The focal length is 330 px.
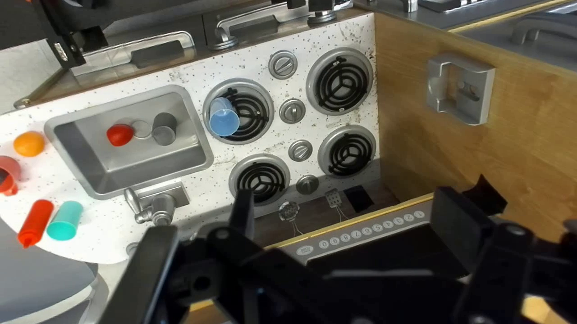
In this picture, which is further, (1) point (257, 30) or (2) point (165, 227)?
(1) point (257, 30)

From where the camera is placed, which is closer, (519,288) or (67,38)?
(519,288)

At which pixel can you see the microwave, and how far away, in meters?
[387, 247], 0.456 meters

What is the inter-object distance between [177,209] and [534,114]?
0.629 meters

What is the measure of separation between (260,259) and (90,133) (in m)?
0.677

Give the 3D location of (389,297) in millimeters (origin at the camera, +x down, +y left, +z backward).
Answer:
(36, -27, -88)

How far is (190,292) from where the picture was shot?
0.371 feet

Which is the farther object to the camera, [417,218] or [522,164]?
[417,218]

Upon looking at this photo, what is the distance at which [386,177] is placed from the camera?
74.1 centimetres

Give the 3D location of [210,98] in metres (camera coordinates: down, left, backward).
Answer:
(-0.112, 0.136, -0.581)

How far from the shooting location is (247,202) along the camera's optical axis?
13.7cm

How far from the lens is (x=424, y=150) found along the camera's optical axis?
1.807ft

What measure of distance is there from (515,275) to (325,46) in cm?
55.6

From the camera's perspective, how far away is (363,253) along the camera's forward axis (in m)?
0.455

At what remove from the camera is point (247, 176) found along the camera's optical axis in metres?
0.697

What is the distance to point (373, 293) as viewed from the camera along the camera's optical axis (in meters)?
0.088

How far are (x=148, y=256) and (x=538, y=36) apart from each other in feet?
1.439

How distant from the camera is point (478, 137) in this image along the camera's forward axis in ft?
1.360
